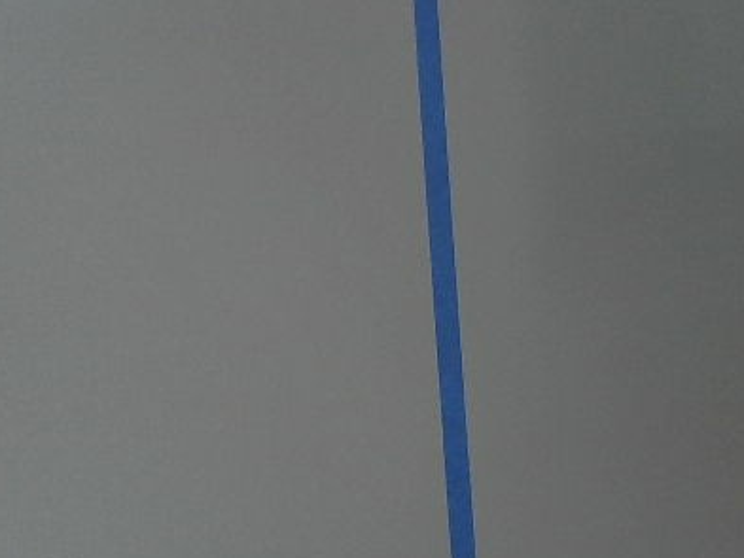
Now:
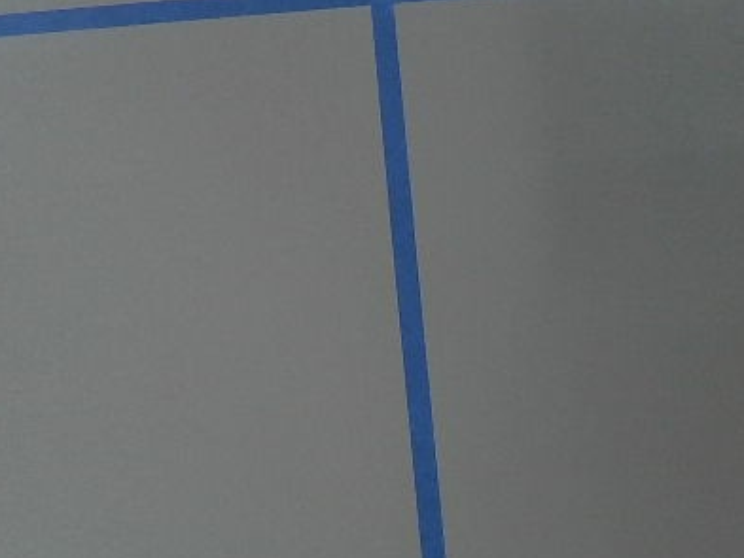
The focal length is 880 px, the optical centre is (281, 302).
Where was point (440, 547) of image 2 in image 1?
[468, 526]
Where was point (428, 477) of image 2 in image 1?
[458, 454]
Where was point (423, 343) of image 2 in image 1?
[456, 317]
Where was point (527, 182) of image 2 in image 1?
[568, 153]
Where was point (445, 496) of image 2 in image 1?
[475, 474]
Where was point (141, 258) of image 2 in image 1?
[167, 222]
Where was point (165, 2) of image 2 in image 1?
out of view
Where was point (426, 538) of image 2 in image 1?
[455, 516]
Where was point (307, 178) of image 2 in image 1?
[341, 144]
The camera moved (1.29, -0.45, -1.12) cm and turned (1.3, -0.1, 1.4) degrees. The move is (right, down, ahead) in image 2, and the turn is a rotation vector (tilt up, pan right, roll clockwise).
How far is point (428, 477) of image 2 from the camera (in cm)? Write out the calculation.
In image 1: (458, 454)
Lens distortion: small
Corrected for the turn = (458, 454) rotated by (-1.3, 0.1, -1.4) degrees = (464, 470)
Shift in x = 464 - 428 = 36 px
Pixels from centre = 464 - 281 = 183 px
Depth = (focal length * move right - pixels from centre * move ahead) / shift = (880 * 1.29 - 183 * (-1.12)) / 36 = (1135.2 - (-204.96)) / 36 = 1340.16 / 36 = 37.2 cm
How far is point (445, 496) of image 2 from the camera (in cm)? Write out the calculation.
In image 1: (475, 474)
Lens distortion: small
Corrected for the turn = (475, 474) rotated by (-1.3, 0.1, -1.4) degrees = (482, 490)
Shift in x = 482 - 445 = 37 px
Pixels from centre = 482 - 281 = 201 px
Depth = (focal length * move right - pixels from centre * move ahead) / shift = (880 * 1.29 - 201 * (-1.12)) / 37 = (1135.2 - (-225.12)) / 37 = 1360.32 / 37 = 36.8 cm
